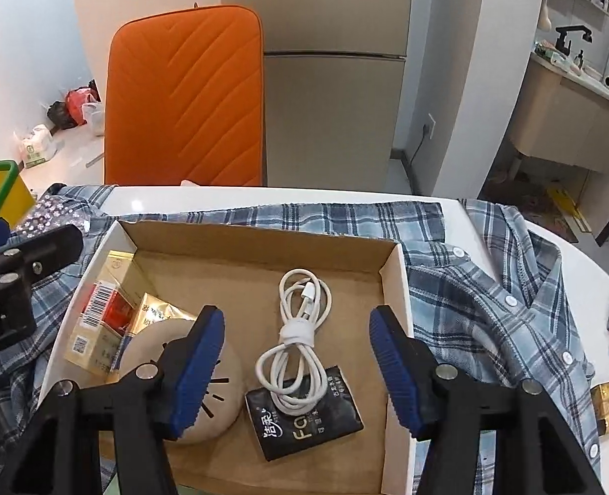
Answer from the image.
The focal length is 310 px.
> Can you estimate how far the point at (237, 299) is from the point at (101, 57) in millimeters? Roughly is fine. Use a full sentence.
The direct distance between the point at (101, 57) and the point at (237, 299) works out to 1630 mm.
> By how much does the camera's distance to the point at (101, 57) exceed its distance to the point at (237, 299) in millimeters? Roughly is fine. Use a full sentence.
Seen from the camera, the point at (101, 57) lies further off than the point at (237, 299) by about 843 mm.
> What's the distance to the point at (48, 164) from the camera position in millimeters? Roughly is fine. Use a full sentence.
The point at (48, 164) is at a depth of 1664 mm.
